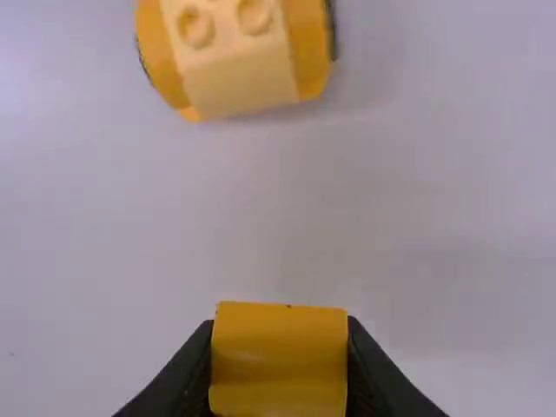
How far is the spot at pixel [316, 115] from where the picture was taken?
12.6 centimetres.
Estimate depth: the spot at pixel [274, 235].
14.2 centimetres.
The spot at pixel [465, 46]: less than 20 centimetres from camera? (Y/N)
Y.
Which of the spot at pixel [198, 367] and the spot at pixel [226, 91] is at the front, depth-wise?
The spot at pixel [198, 367].
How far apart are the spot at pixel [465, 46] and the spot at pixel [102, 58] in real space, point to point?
13.0 centimetres.
